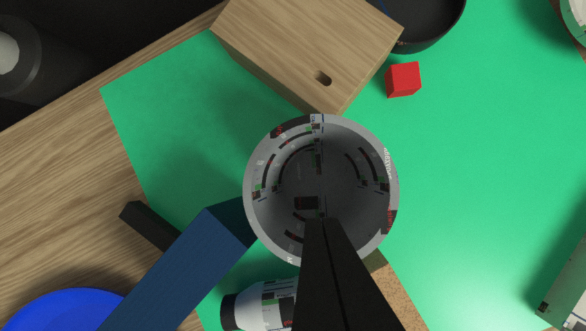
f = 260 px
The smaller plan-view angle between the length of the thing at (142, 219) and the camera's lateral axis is 35 deg.
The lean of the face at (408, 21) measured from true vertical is 90 deg.
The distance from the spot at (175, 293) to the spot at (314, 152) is 16.1 cm.
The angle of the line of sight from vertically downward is 6 deg.
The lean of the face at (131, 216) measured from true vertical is 90 deg.
